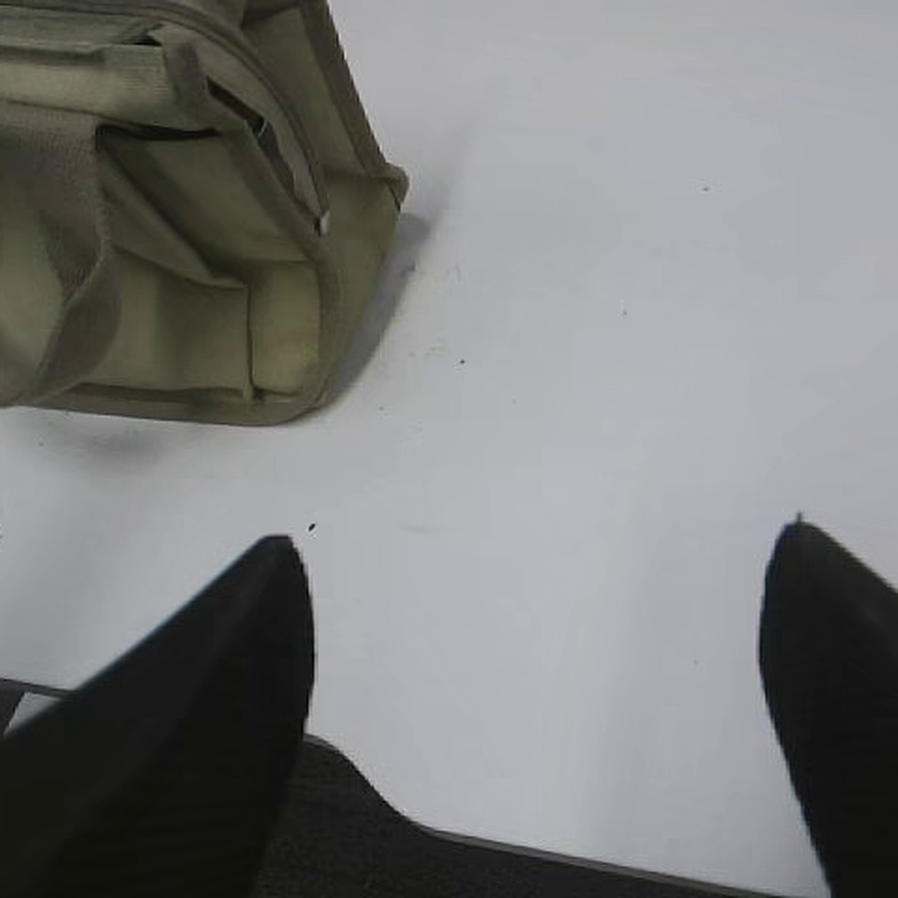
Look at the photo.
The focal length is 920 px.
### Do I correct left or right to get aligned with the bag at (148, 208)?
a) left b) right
a

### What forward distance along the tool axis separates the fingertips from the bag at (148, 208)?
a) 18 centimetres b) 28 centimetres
b

